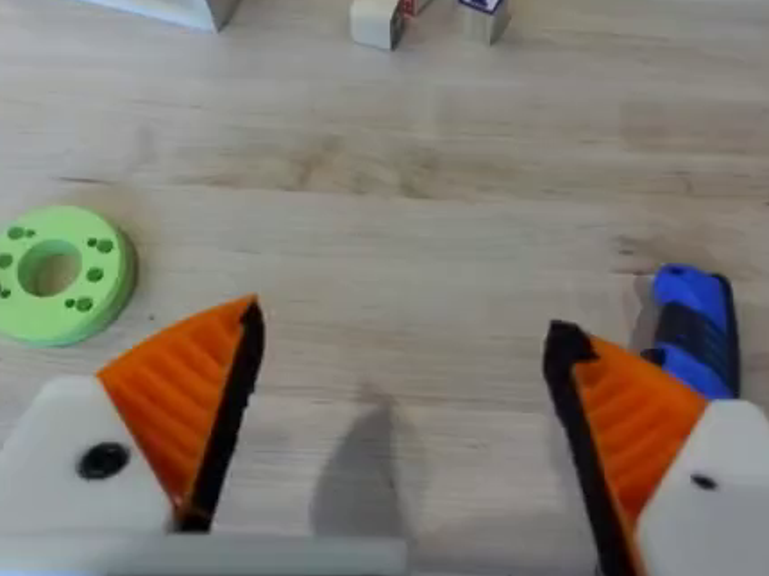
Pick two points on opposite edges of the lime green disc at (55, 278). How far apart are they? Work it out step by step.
True size ≈ 8.7 cm
Edge pixels: (30, 342), (83, 209)
Size in pixels = √((83 − 30)² + (342 − 209)²) = 143 px
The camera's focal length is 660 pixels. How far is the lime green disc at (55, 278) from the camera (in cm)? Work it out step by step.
Depth = focal length × true size / size in pixels = 660 × 8.7 / 143 = 40.2 cm
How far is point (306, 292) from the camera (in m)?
0.408
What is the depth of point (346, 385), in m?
0.387
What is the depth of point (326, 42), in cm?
48.0
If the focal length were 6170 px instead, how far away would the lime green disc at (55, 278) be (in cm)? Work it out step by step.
Depth = focal length × true size / size in pixels = 6170 × 8.7 / 143 = 375.4 cm
